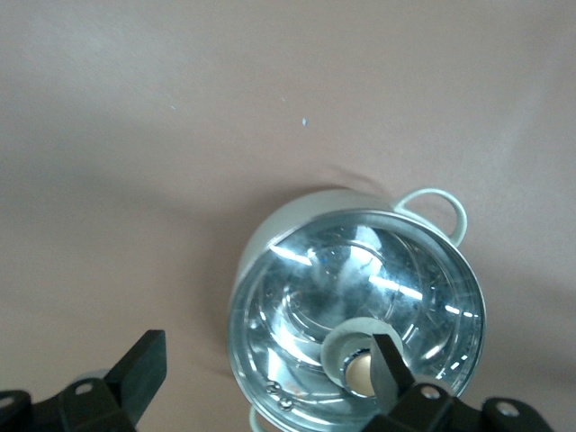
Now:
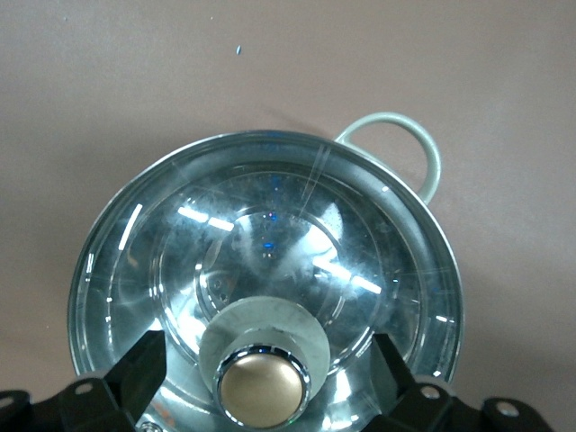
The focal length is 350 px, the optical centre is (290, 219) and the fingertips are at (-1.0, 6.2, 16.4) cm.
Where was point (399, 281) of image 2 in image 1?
[435, 289]
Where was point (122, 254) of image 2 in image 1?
[250, 298]
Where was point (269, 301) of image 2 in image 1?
[365, 320]
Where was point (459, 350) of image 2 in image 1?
[483, 342]
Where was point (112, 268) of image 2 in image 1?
[244, 307]
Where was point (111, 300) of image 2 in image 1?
[244, 326]
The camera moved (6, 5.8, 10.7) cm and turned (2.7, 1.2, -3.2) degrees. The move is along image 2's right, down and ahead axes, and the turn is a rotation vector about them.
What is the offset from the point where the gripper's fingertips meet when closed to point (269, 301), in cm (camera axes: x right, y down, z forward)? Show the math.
Match in image 1: (365, 320)
Lens distortion: small
With the camera's turn undone = (365, 320) rotated by (-2.7, -1.2, 3.2) degrees = (352, 342)
Parallax in x = 352 - 269 = 83 px
Pixels from centre = 352 - 290 = 62 px
Depth = (focal length × move right - pixels from centre × move ahead) / parallax = (350 × 6 - 62 × 10.7) / 83 = (2100 - 663.4) / 83 = 1436.6 / 83 = 17.3 cm
Right of the camera = (x - centre x) × depth / focal length = (269 - 290) × 17.3 / 350 = -1.0 cm
Down from the camera = (y - centre y) × depth / focal length = (301 - 219) × 17.3 / 350 = 4.1 cm
From the fingertips = (right, down, depth) - fingertips = (-1.0, 4.1, 17.3) - (-1.0, 6.2, 16.4) = (0.0, -2.1, 0.9) cm
If I closed now, would that point be between the fingertips? no
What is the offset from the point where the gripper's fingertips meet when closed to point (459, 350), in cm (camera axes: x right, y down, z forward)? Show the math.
Match in image 1: (483, 342)
Lens distortion: small
With the camera's turn undone = (483, 342) rotated by (-2.7, -1.2, 3.2) degrees = (469, 370)
Parallax in y = 370 - 350 = 20 px
Pixels from centre = 370 - 219 = 151 px
Depth = (focal length × move down - pixels from centre × move ahead) / parallax = (350 × 5.8 - 151 × 10.7) / 20 = (2030 - 1615.7) / 20 = 414.3 / 20 = 20.7 cm
Right of the camera = (x - centre x) × depth / focal length = (459 - 290) × 20.7 / 350 = 10.0 cm
Down from the camera = (y - centre y) × depth / focal length = (350 - 219) × 20.7 / 350 = 7.7 cm
From the fingertips = (right, down, depth) - fingertips = (10.0, 7.7, 20.7) - (-1.0, 6.2, 16.4) = (11.0, 1.5, 4.3) cm
If I closed now, would that point be between the fingertips? no
